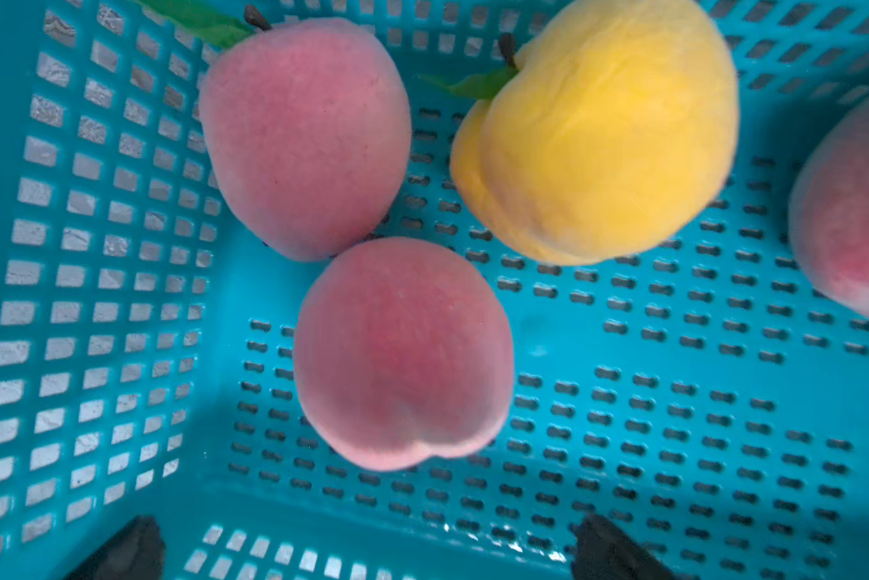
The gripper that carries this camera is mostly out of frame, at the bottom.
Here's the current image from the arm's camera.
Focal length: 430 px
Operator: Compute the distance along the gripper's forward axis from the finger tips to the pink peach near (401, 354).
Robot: 0.035 meters
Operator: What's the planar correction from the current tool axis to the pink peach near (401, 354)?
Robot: 0.008 meters to the right, 0.023 meters up
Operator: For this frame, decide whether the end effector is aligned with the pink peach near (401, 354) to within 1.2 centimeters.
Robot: nope
